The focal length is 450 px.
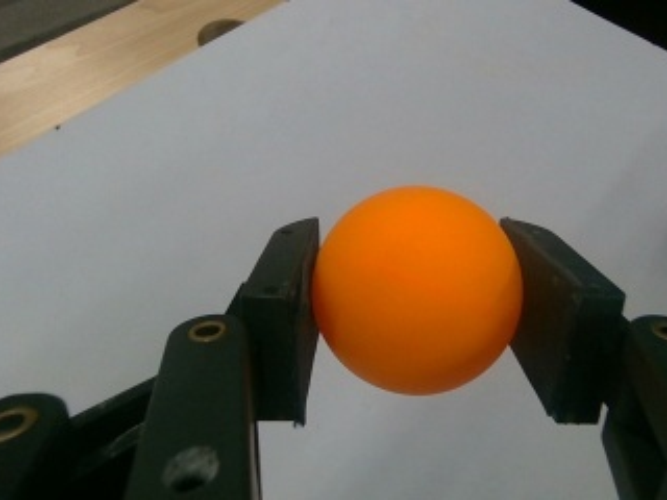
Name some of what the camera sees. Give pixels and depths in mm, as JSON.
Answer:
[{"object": "orange ball", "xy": [417, 288], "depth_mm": 80}]

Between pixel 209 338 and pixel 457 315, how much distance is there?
0.139 feet

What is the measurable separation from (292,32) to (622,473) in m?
0.35

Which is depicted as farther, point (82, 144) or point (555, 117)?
point (555, 117)

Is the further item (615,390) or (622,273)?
(622,273)

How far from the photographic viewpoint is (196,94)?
0.31 metres

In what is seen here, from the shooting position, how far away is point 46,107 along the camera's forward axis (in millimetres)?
327

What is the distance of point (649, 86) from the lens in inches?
13.50

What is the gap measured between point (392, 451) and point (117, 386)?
0.13 m

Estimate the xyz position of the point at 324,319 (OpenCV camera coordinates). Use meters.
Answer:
(-0.002, 0.014, 0.090)

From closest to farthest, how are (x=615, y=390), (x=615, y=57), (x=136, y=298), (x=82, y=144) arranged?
(x=615, y=390) < (x=136, y=298) < (x=82, y=144) < (x=615, y=57)

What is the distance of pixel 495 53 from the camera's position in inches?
13.85

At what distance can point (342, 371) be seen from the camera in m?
0.22

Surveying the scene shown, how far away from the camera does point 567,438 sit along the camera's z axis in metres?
0.21

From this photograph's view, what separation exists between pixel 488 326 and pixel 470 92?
0.942ft

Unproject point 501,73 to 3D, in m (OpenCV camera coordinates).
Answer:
(0.130, -0.136, 0.340)

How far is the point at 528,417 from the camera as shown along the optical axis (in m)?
0.22

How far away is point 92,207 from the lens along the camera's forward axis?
26.3 centimetres
